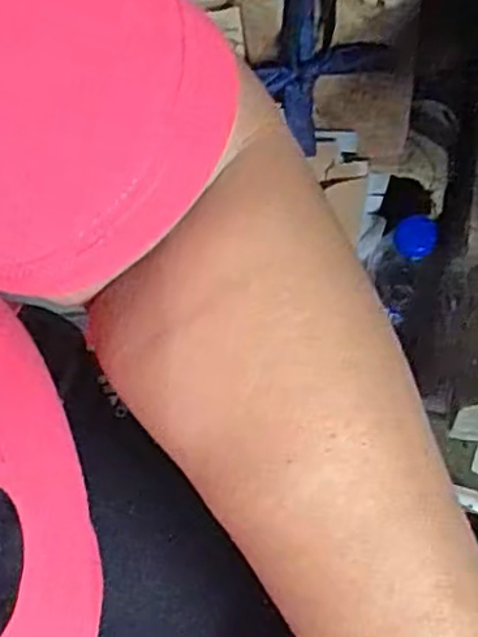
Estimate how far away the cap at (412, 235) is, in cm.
57.9
